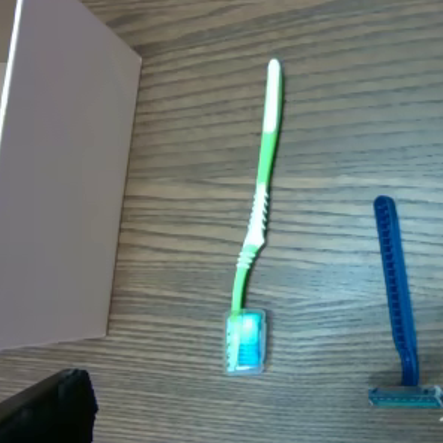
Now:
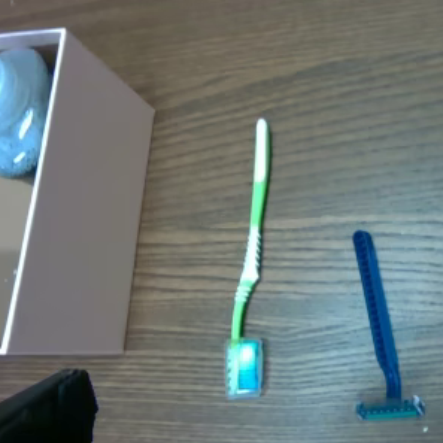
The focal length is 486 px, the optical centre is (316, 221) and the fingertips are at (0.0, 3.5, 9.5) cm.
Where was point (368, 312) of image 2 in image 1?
[386, 288]
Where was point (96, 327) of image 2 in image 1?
[77, 303]
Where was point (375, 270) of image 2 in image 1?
[397, 242]
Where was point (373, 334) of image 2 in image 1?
[391, 313]
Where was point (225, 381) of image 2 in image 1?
[224, 355]
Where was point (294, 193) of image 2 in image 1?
[308, 147]
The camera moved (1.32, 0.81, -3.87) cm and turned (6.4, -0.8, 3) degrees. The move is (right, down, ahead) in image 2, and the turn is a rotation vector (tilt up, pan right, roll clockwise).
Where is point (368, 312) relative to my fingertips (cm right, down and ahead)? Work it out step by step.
Same point in image 1: (386, 288)
Lens distortion: small
Without the rotation = (386, 288) rotated by (-6.4, 0.8, -3) degrees = (399, 341)
Shift in x = 399 - 368 = 31 px
Pixels from centre = 399 - 316 = 83 px
Depth = (focal length * move right - pixels from centre * move ahead) / shift = (486 * 1.32 - 83 * (-3.87)) / 31 = (641.52 - (-321.21)) / 31 = 962.73 / 31 = 31.1 cm
Right of the camera = (x - centre x) * depth / focal length = (368 - 316) * 31.1 / 486 = 3.3 cm
Down from the camera = (y - centre y) * depth / focal length = (312 - 221) * 31.1 / 486 = 5.8 cm
Offset = (right, down, depth) - fingertips = (3.3, 5.8, 31.1) - (0.0, 3.5, 9.5) = (3.3, 2.3, 21.6) cm
If I closed now, would that point be between the fingertips? no
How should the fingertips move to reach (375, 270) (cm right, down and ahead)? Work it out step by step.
Same point in image 1: (397, 242)
Lens distortion: small
Without the rotation = (397, 242) rotated by (-6.4, 0.8, -3) degrees = (407, 292)
Shift in x = 407 - 375 = 32 px
Pixels from centre = 407 - 316 = 91 px
Depth = (focal length * move right - pixels from centre * move ahead) / shift = (486 * 1.32 - 91 * (-3.87)) / 32 = (641.52 - (-352.17)) / 32 = 993.69 / 32 = 31.1 cm
Right of the camera = (x - centre x) * depth / focal length = (375 - 316) * 31.1 / 486 = 3.8 cm
Down from the camera = (y - centre y) * depth / focal length = (270 - 221) * 31.1 / 486 = 3.1 cm
Offset = (right, down, depth) - fingertips = (3.8, 3.1, 31.1) - (0.0, 3.5, 9.5) = (3.8, -0.4, 21.6) cm
If I closed now, would that point be between the fingertips? no
